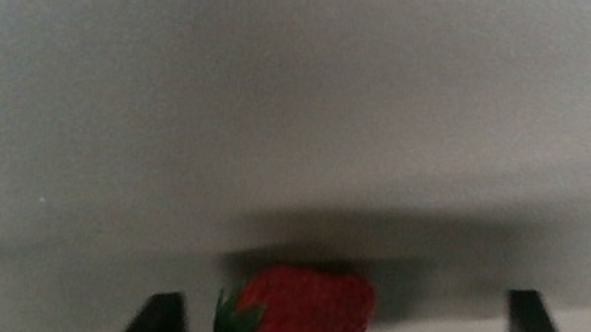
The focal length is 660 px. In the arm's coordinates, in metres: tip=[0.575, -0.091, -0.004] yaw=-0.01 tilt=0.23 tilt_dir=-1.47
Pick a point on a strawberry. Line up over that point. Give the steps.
Strawberry: pixel (286, 331)
Going straight down, the gripper lands at: (347, 314)
Offset right in the picture ~ -0.012 m
Offset up in the picture ~ 0.012 m (measured parallel to the ground, though from here the point appears below the landing spot)
Picture right, in the arm's axes = (cos(yaw), sin(yaw)) = (cos(-0.01), sin(-0.01)) = (1.000, -0.010)
Picture up, in the arm's axes = (-sin(yaw), cos(yaw)) = (0.010, 1.000)
Move = offset right * picture right + offset up * picture up = -0.012 * (1.000, -0.010) + 0.012 * (0.010, 1.000) = (-0.012, 0.012) m
New position = tip + move = (0.575, -0.091) + (-0.012, 0.012) = (0.563, -0.079) m
Length of the move = sqrt((-0.012)**2 + 0.012**2) = 0.017 m
Lined up to begin with (within 0.02 m)? 0.017 < 0.02, so yes
